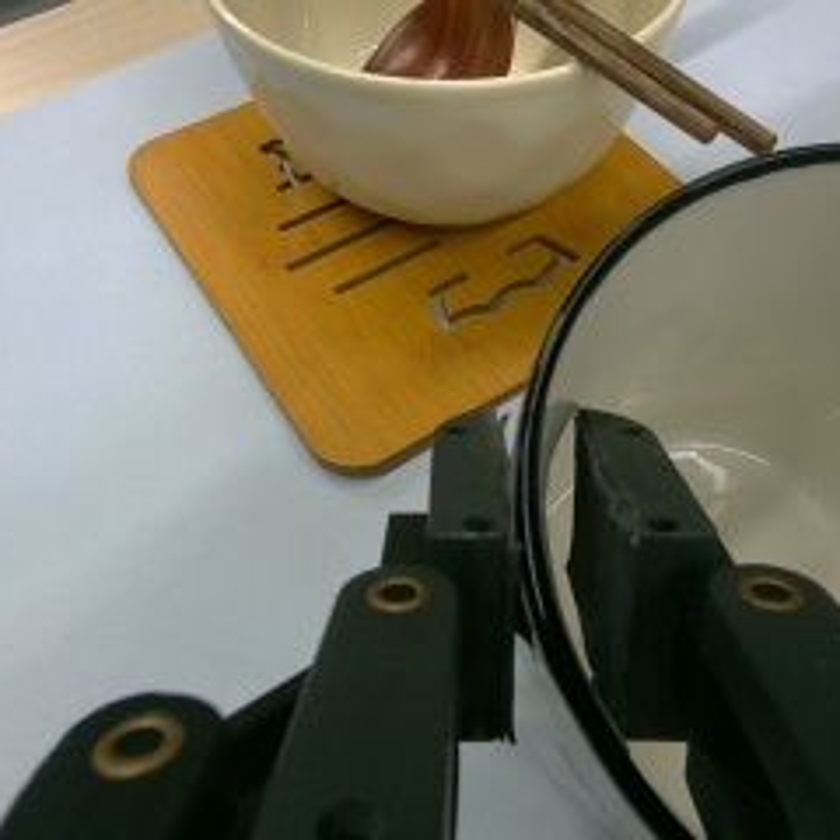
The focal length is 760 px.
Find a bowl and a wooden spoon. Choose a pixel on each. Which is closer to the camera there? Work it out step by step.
Bowl: at (446, 152), depth ≈ 17.0 cm
Wooden spoon: at (453, 40), depth ≈ 21.0 cm
Depths: 17.0 < 21.0
Closer: bowl
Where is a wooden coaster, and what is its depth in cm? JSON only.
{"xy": [386, 313], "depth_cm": 20.5}
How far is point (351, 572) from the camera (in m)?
0.172
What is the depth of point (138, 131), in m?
0.248
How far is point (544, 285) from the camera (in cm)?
21.2
